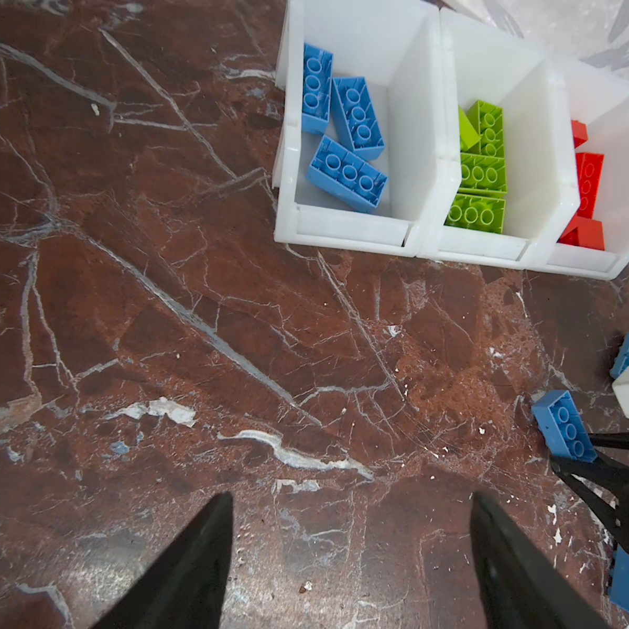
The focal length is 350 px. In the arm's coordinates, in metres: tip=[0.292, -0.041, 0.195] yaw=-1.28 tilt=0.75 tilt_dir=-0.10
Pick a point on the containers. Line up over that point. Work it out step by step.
Containers: pixel (340, 234)
Spot straight below the gripper: (264, 438)
Offset right in the image: about 0.046 m
Offset up in the image: about 0.143 m
Image right, in the arm's axes = (cos(yaw), sin(yaw)) = (cos(-1.28), sin(-1.28)) = (0.287, -0.958)
Image up, in the arm's axes = (-sin(yaw), cos(yaw)) = (0.958, 0.287)
Move = offset right * image right + offset up * image up = 0.046 * (0.287, -0.958) + 0.143 * (0.958, 0.287) = (0.150, -0.003) m
Goal = tip + move = (0.292, -0.041) + (0.150, -0.003) = (0.442, -0.044) m
Distance to move = sqrt(0.150^2 + (-0.003)^2) = 0.150 m
Already lined up (within 0.02 m)? 0.150 >= 0.02, so no
